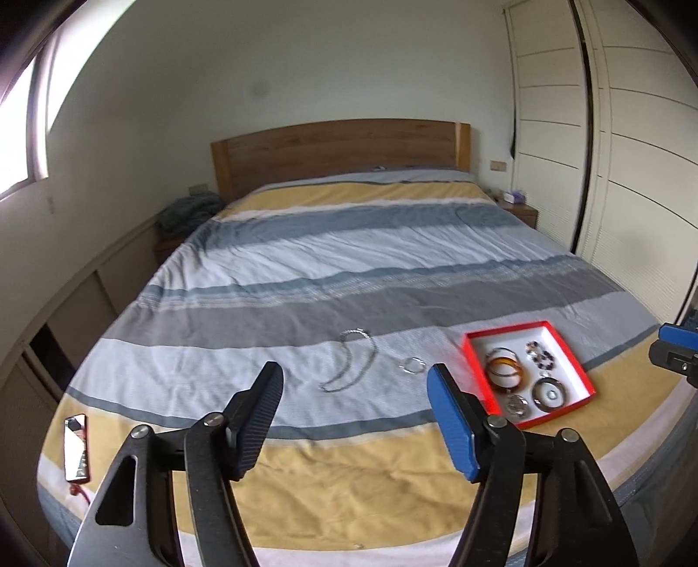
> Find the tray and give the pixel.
[569, 377]
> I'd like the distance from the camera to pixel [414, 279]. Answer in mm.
682
